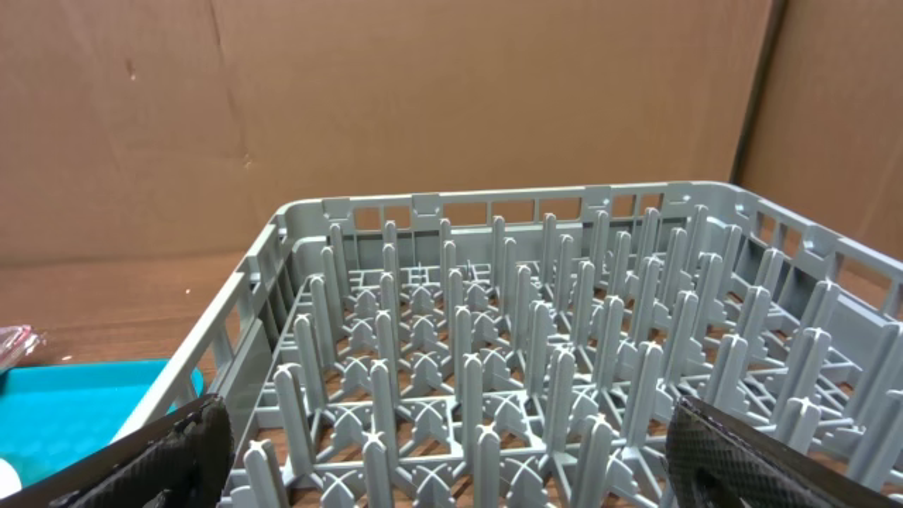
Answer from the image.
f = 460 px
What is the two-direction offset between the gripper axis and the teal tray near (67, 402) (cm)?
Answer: left by 29.9cm / down by 18.3cm
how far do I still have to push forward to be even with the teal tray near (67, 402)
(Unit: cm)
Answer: around 20.0cm
